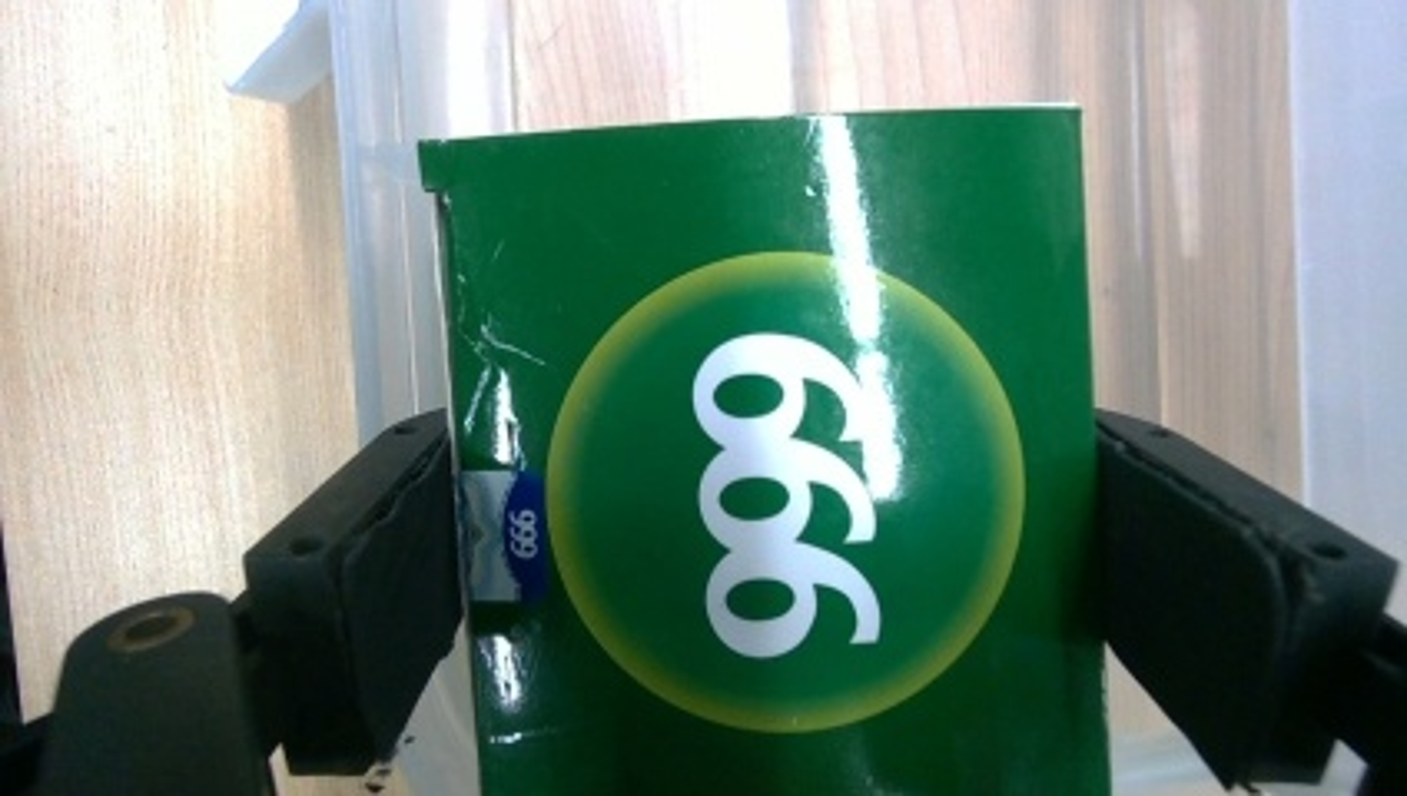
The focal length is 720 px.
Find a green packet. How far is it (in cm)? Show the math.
Location: (768, 306)
Endpoints: (461, 478), (1094, 447)
Size in the image = √((1094 - 461)² + (478 - 447)²) = 634 px
Real size ≈ 7.1 cm
Distance from the camera = focal length · real size / size in the image = 720 · 7.1 / 634 = 8.1 cm
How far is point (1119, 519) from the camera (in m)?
0.080
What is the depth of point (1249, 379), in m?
0.206
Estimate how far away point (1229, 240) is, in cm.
20.5
